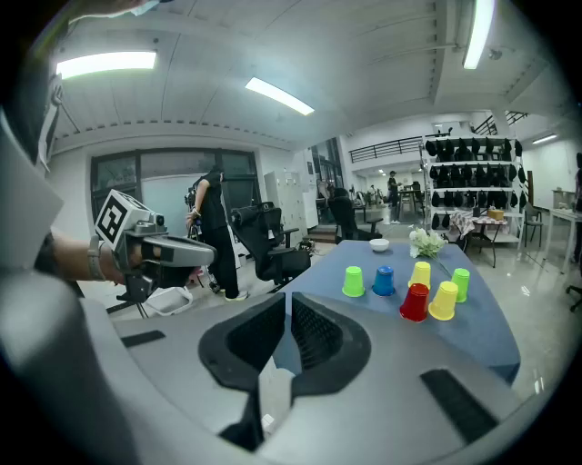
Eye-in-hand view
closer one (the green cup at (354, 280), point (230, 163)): The green cup at (354, 280)
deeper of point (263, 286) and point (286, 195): Point (286, 195)
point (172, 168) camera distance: 7 feet
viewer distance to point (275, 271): 4 feet
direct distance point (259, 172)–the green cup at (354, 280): 12 feet
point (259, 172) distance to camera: 11 feet
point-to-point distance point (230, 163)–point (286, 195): 5 feet
